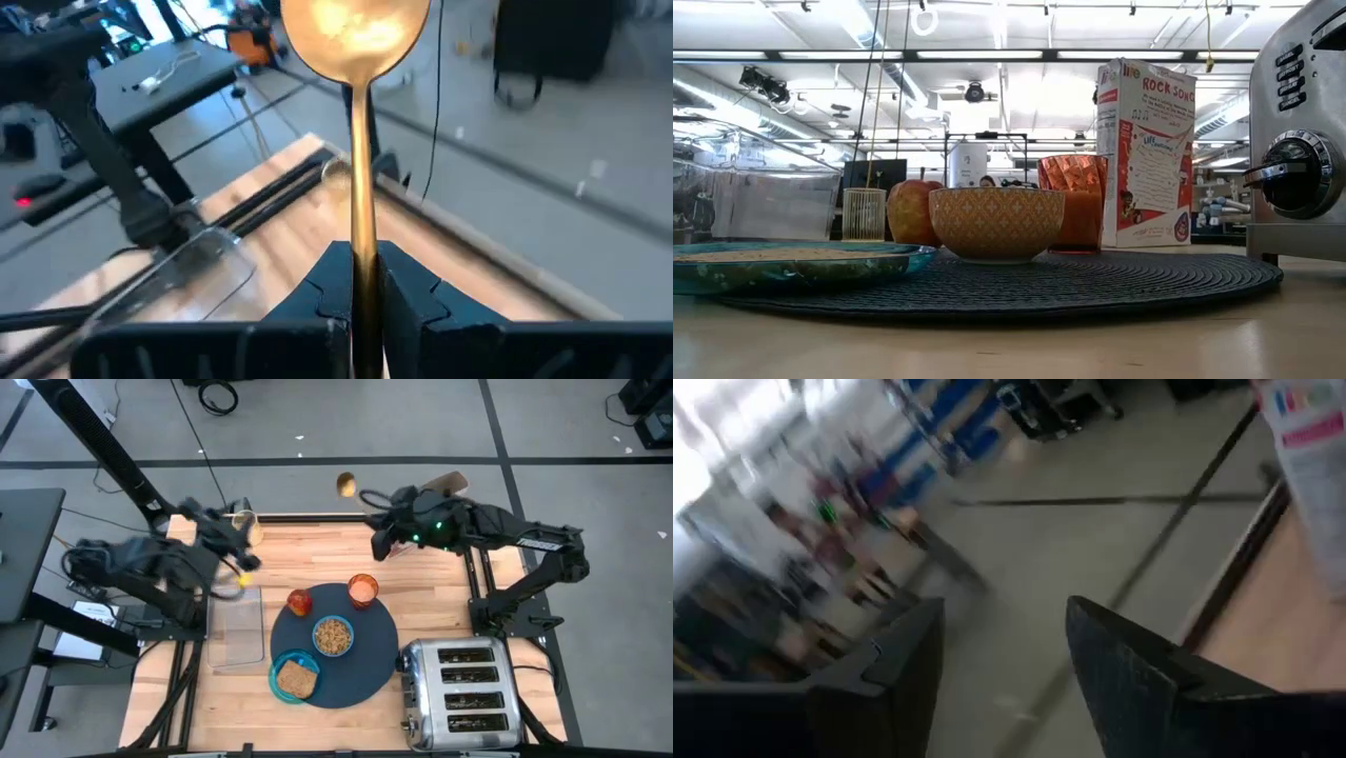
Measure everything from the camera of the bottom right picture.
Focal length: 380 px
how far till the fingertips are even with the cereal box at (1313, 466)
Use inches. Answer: Around 11.1 in.
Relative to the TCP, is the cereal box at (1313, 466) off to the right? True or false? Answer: True.
